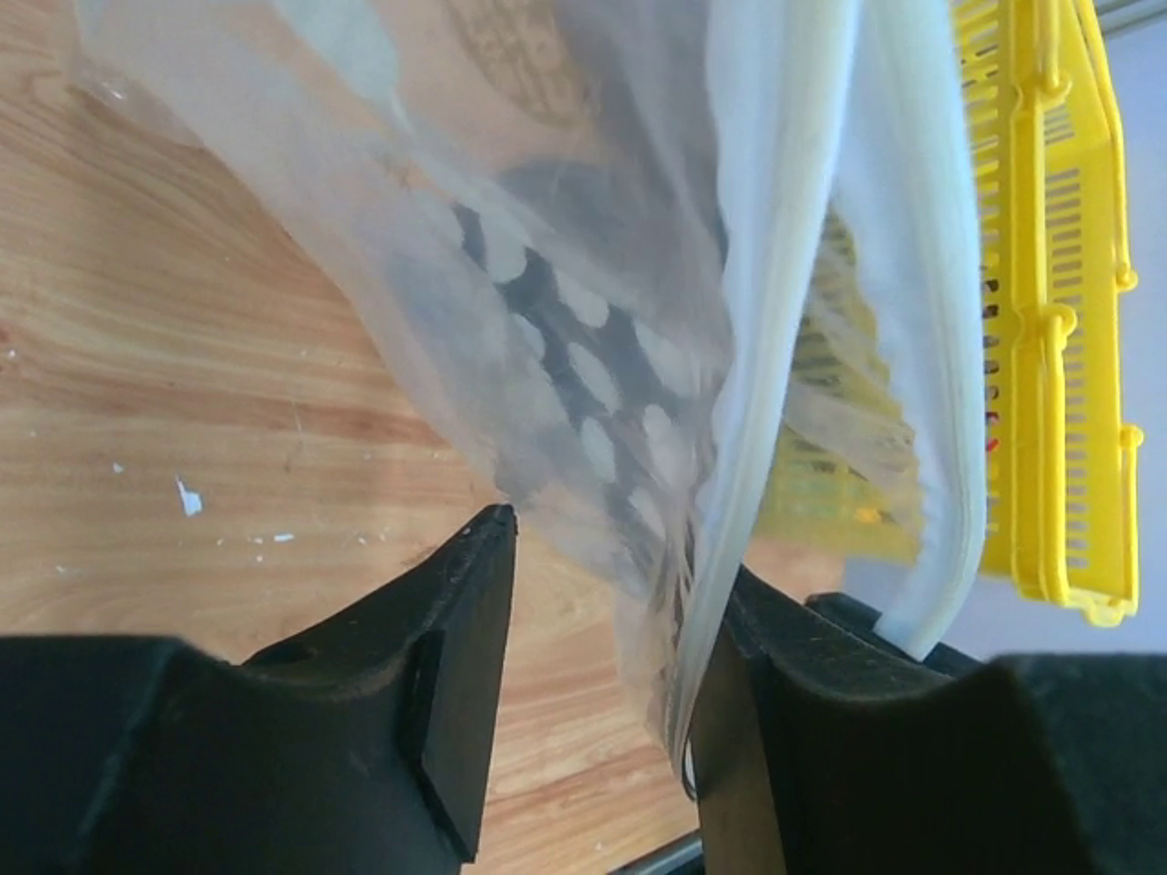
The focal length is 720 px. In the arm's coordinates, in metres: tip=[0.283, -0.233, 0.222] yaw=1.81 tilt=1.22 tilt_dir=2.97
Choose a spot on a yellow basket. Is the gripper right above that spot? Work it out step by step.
Yellow basket: pixel (1040, 95)
Going straight down, the gripper lands at: (211, 537)
Gap right in the image ≈ 0.331 m
Gap up in the image ≈ 0.266 m
Image right, in the arm's axes = (cos(yaw), sin(yaw)) = (cos(1.81), sin(1.81)) = (-0.237, 0.972)
Image up, in the arm's axes = (-sin(yaw), cos(yaw)) = (-0.972, -0.237)
Move = gap right × image right + gap up × image up = 0.331 × (-0.237, 0.972) + 0.266 × (-0.972, -0.237) = (-0.337, 0.259) m
New position = tip + move = (0.283, -0.233) + (-0.337, 0.259) = (-0.054, 0.026) m
Distance to move = √((-0.337)² + 0.259²) = 0.425 m
Lined up (within 0.02 m)? 0.425 ≥ 0.02, so no
